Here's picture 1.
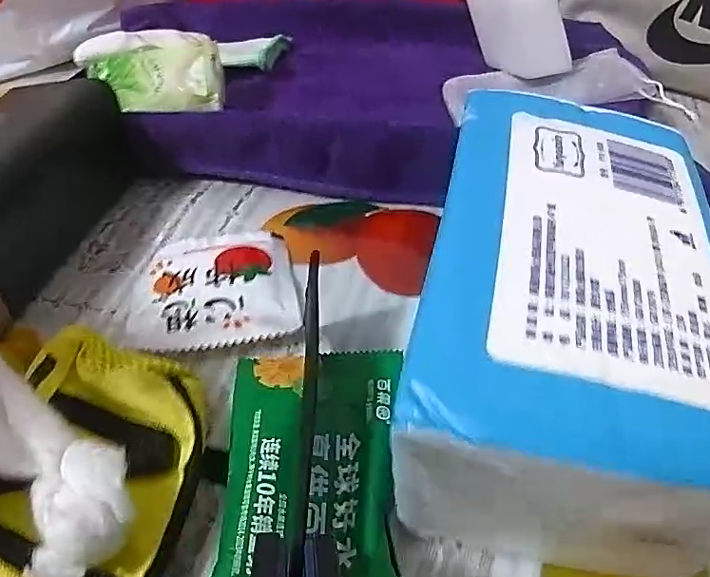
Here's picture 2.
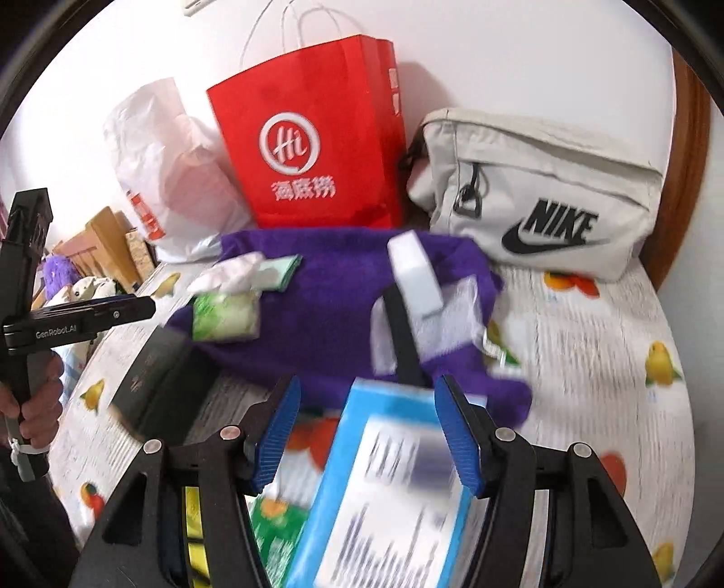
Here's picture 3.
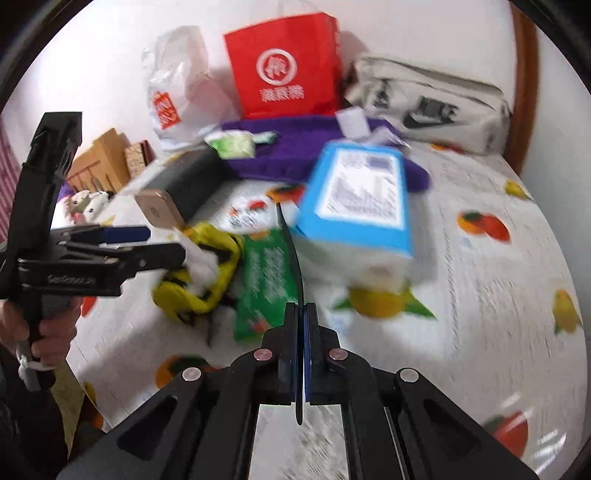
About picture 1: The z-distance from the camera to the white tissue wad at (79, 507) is 12.6 cm.
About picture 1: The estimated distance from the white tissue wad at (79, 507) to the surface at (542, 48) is 29.7 cm.
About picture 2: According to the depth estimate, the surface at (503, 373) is 22.6 cm from the camera.
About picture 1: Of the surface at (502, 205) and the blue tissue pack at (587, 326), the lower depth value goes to the blue tissue pack at (587, 326).
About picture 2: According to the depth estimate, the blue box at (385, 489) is 13.0 cm from the camera.
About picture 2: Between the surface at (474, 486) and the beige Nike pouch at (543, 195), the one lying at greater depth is the beige Nike pouch at (543, 195).
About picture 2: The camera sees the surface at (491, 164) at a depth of 24.8 cm.
